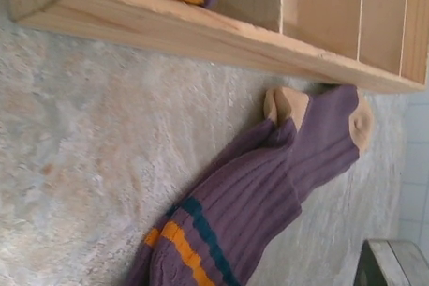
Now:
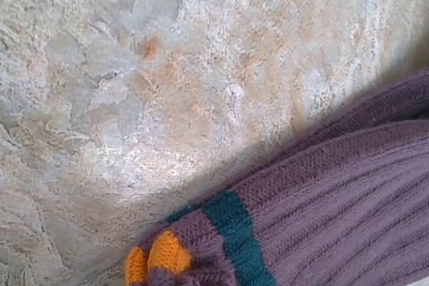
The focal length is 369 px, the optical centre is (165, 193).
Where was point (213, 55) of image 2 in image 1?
[81, 164]
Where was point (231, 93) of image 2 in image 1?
[95, 179]
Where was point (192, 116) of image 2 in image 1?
[77, 196]
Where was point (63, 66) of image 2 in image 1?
[7, 188]
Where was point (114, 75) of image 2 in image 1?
[33, 186]
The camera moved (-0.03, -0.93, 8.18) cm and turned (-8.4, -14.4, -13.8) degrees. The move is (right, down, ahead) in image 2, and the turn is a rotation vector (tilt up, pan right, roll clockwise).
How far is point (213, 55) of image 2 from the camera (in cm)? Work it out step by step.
Same point in image 1: (81, 164)
Lens distortion: small
With the camera's turn undone = (81, 164) rotated by (8.4, 14.4, 13.8) degrees = (189, 102)
Shift in y = 102 - 55 = 47 px
Pixels from centre = 102 - 193 = -91 px
Depth = (focal length * move down - pixels from centre * move ahead) / shift = (369 * (-0.93) - (-91) * 8.18) / 47 = (-343.17 - (-744.38)) / 47 = 401.21 / 47 = 8.5 cm
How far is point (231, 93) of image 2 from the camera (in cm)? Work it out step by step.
Same point in image 1: (95, 179)
Lens distortion: small
With the camera's turn undone = (95, 179) rotated by (8.4, 14.4, 13.8) degrees = (199, 120)
Shift in x = 199 - 231 = -32 px
Pixels from centre = 199 - 165 = 34 px
Depth = (focal length * move right - pixels from centre * move ahead) / shift = (369 * (-0.03) - 34 * 8.18) / (-32) = (-11.07 - 278.12) / (-32) = -289.19 / (-32) = 9.0 cm
